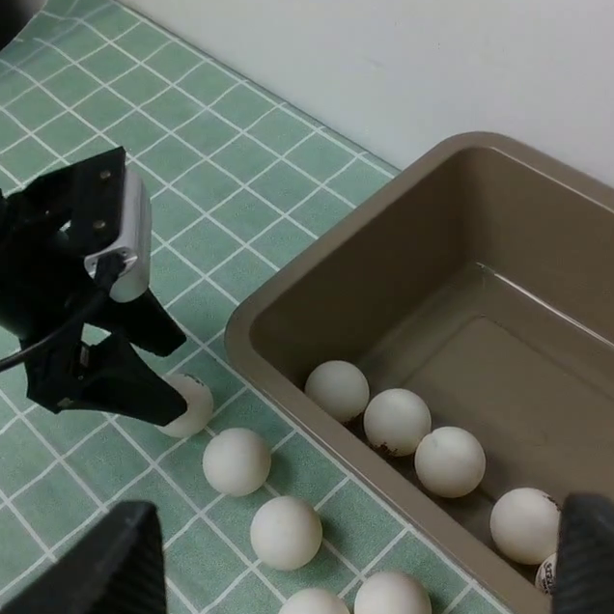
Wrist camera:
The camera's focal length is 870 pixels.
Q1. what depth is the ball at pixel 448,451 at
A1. Depth: 0.504 m.

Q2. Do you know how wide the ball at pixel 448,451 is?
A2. Just about 0.041 m.

